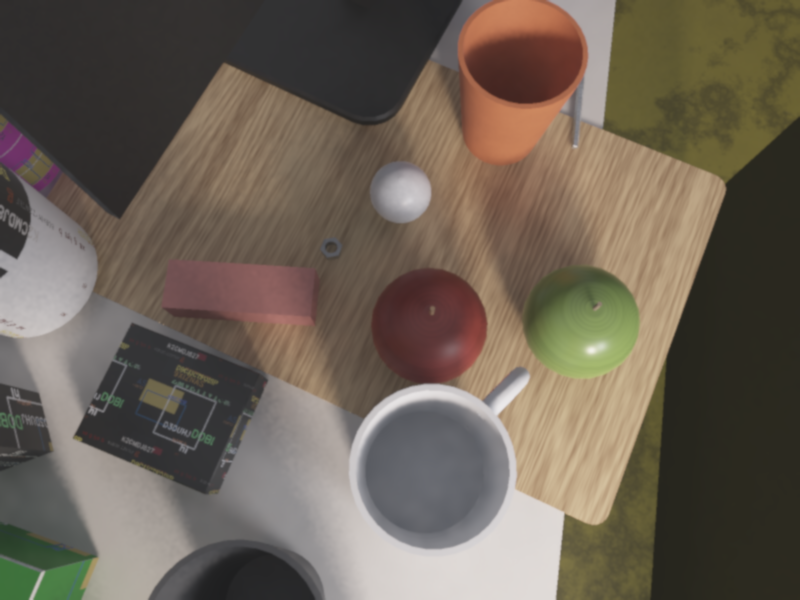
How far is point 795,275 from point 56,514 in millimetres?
840

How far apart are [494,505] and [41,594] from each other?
23.5cm

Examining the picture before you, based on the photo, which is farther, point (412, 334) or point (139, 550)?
point (139, 550)

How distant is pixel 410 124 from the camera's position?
1.562 feet

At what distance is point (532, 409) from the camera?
425 millimetres

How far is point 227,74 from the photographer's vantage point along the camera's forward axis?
48.6 centimetres

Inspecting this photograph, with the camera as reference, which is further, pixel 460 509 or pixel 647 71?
pixel 647 71

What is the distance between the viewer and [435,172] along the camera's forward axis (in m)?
0.47

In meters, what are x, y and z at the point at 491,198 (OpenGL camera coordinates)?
(0.063, 0.069, -0.462)

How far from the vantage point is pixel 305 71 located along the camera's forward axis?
47.6 centimetres

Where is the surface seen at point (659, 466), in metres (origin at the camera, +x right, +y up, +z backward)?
(0.454, -0.291, -1.182)

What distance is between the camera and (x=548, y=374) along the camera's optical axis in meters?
0.43

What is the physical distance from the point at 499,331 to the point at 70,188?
0.31 m

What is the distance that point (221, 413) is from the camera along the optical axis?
0.40 m

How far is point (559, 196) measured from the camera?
1.517 ft

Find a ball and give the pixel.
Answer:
(400,192)

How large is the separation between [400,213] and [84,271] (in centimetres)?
20.1

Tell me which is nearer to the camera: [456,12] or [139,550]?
[139,550]
